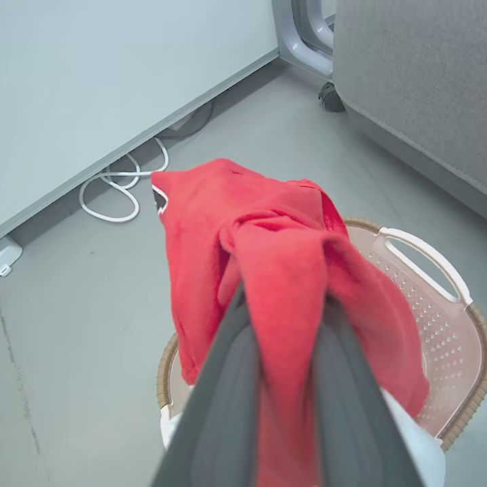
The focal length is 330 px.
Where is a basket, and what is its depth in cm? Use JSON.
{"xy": [459, 356], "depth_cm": 32.7}
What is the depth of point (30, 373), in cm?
48.6
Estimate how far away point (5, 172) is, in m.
0.496
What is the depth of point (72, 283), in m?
0.557
